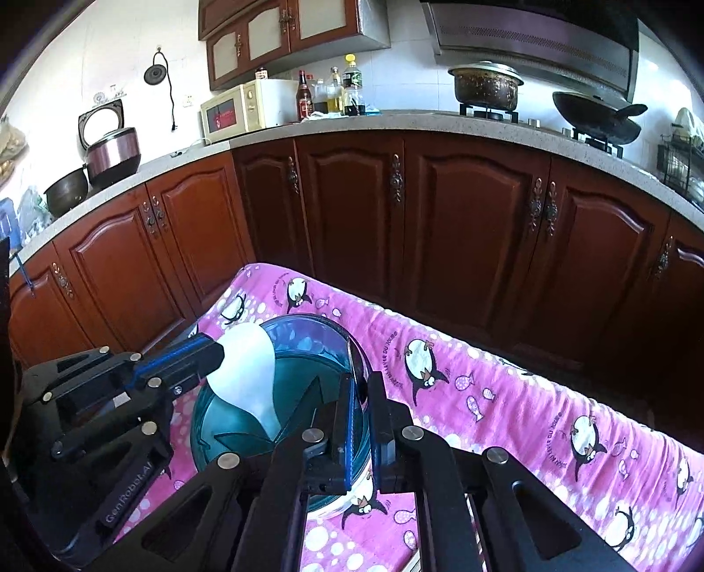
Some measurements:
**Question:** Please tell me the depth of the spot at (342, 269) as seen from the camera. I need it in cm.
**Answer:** I'd say 106.4 cm.

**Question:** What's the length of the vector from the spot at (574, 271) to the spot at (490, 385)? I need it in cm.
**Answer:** Best guess: 62.2 cm.

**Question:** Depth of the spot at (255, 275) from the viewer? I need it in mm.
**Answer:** Approximately 414 mm.

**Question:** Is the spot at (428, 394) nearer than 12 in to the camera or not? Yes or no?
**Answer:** yes

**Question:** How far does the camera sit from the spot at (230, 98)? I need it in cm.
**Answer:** Depth: 95.1 cm.

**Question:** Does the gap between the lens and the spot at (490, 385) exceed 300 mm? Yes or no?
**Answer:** no

